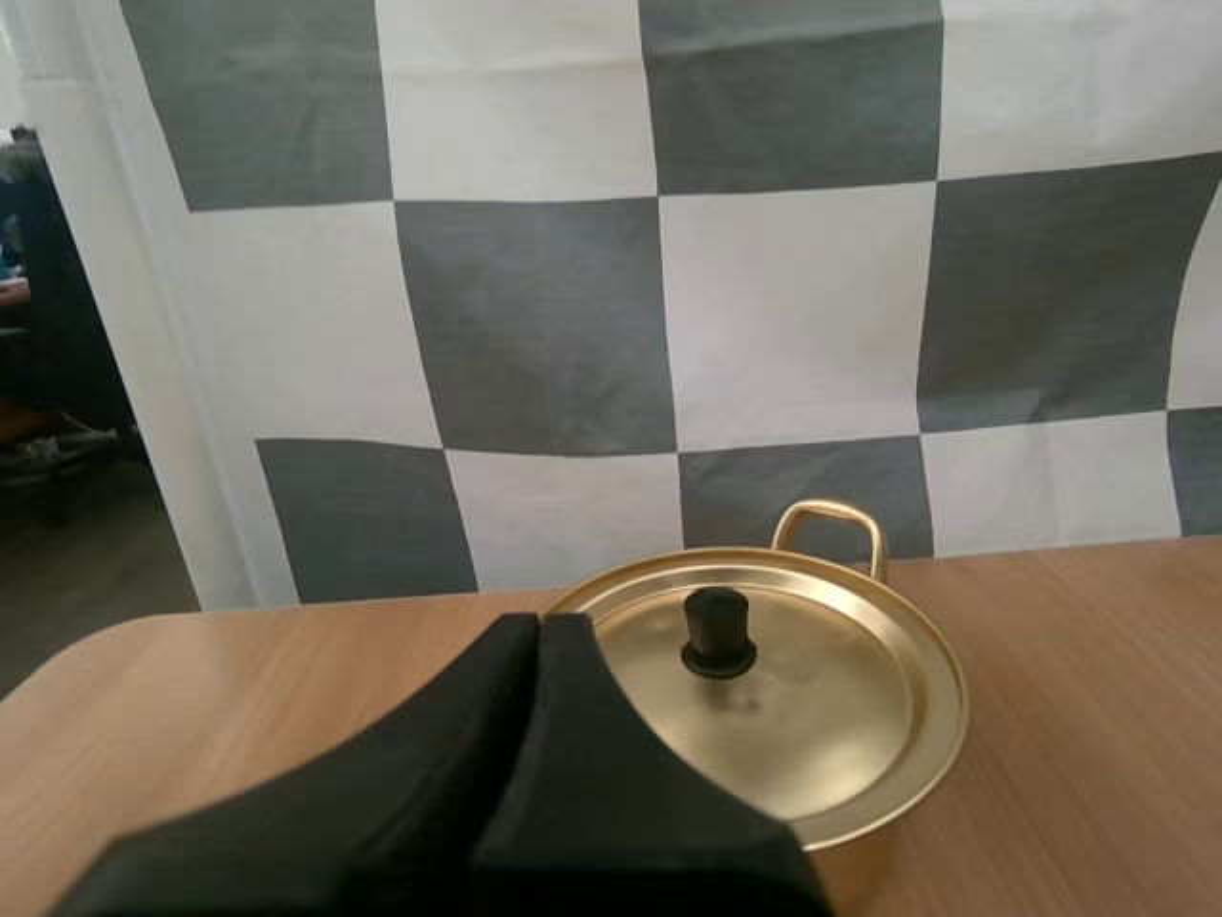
Guess the length of the knob.
It's about 1.3 inches long.
Tell me how wide the knob is.
roughly 0.8 inches
Estimate the distance from the camera to the knob.
The knob sits about 10.4 inches away.
From this vantage point, how far off is the pot?
Around 9.7 inches.
